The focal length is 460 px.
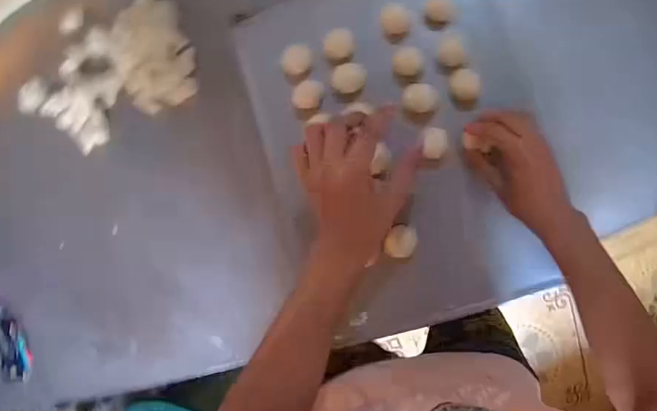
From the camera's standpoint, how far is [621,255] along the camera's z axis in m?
1.390

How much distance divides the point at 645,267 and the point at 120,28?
1.762m

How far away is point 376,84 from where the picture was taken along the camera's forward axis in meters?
0.531

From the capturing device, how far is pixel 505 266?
57.7cm

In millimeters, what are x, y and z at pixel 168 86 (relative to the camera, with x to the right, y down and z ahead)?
(-231, -170, 612)

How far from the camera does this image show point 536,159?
45.9cm

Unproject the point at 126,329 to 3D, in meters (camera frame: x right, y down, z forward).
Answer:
(-0.345, 0.209, 0.701)

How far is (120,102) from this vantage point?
635 mm

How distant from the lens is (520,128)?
1.580 feet

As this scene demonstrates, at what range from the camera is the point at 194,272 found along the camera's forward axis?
65.7 centimetres

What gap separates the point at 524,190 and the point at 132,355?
672 millimetres

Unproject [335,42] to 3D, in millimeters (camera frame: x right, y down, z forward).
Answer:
(7, -198, 532)

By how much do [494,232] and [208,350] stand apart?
0.466 meters

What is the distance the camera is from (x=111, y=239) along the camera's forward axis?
0.679 m

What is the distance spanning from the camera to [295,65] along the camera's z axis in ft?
1.795
